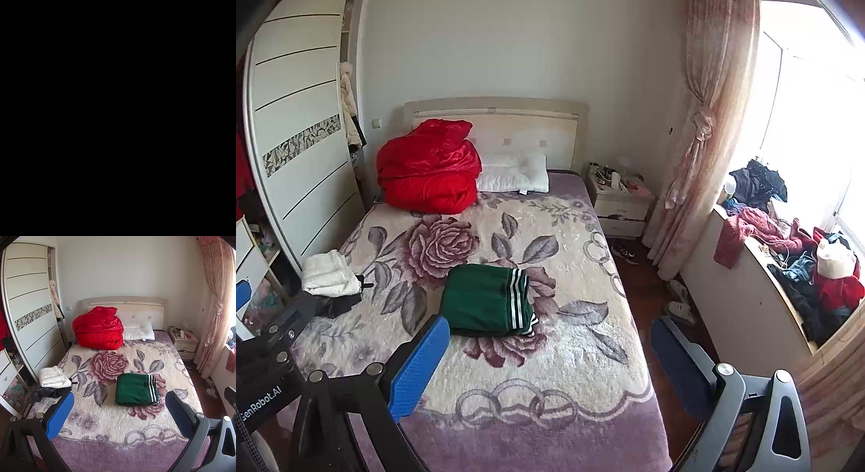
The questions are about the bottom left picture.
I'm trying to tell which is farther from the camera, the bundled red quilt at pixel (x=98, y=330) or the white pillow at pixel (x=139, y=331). The white pillow sits farther back.
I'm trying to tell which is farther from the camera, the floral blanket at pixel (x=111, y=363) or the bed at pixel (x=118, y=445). The floral blanket sits farther back.
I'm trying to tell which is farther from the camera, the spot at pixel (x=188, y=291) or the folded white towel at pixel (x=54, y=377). The spot at pixel (x=188, y=291) sits farther back.
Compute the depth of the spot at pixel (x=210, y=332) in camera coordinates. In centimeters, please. Roughly 108.6 centimeters.
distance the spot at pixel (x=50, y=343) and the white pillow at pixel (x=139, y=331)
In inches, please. Roughly 56.0 inches.
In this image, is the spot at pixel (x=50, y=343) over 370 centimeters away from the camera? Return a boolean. false
